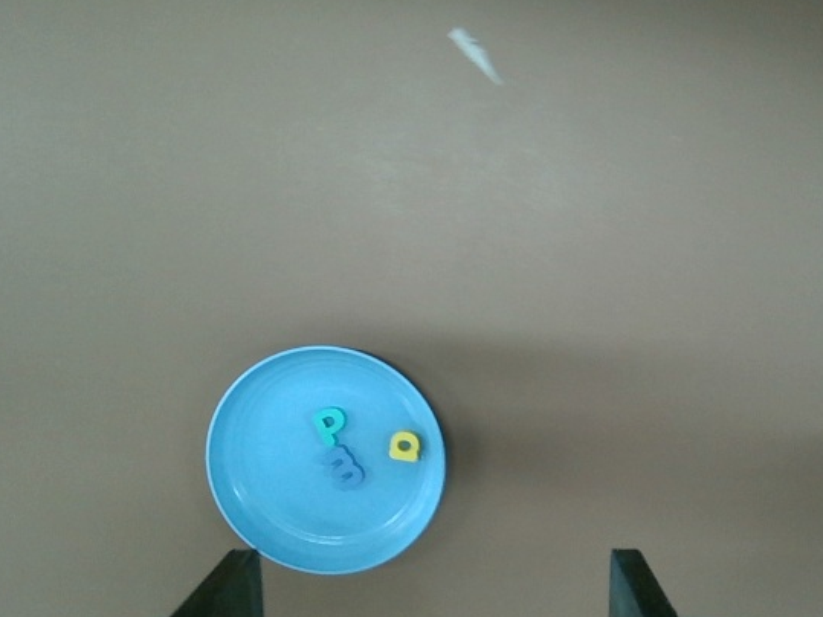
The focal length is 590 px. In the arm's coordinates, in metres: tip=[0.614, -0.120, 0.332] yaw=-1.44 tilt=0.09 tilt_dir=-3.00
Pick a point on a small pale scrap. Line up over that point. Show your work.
Small pale scrap: pixel (477, 51)
Going straight down, the gripper lands at: (462, 338)
Offset right in the picture: about 0.016 m
Offset up in the picture: about 0.230 m
Picture right, in the arm's axes = (cos(yaw), sin(yaw)) = (cos(-1.44), sin(-1.44)) = (0.130, -0.991)
Picture up, in the arm's axes = (-sin(yaw), cos(yaw)) = (0.991, 0.130)
Move = offset right * picture right + offset up * picture up = 0.016 * (0.130, -0.991) + 0.230 * (0.991, 0.130) = (0.230, 0.014) m
New position = tip + move = (0.614, -0.120) + (0.230, 0.014) = (0.844, -0.106) m
Length of the move = sqrt(0.230^2 + 0.014^2) = 0.230 m
Lined up to begin with (within 0.02 m)? 0.230 >= 0.02, so no
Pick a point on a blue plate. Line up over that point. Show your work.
Blue plate: pixel (255, 484)
Going straight down, the gripper lands at: (462, 338)
Offset right in the picture: about -0.181 m
Offset up in the picture: about -0.123 m
Picture right, in the arm's axes = (cos(yaw), sin(yaw)) = (cos(-1.44), sin(-1.44)) = (0.130, -0.991)
Picture up, in the arm's axes = (-sin(yaw), cos(yaw)) = (0.991, 0.130)
Move = offset right * picture right + offset up * picture up = -0.181 * (0.130, -0.991) + (-0.123) * (0.991, 0.130) = (-0.145, 0.163) m
New position = tip + move = (0.614, -0.120) + (-0.145, 0.163) = (0.469, 0.043) m
Length of the move = sqrt((-0.145)^2 + 0.163^2) = 0.218 m
Lined up to begin with (within 0.02 m)? 0.218 >= 0.02, so no
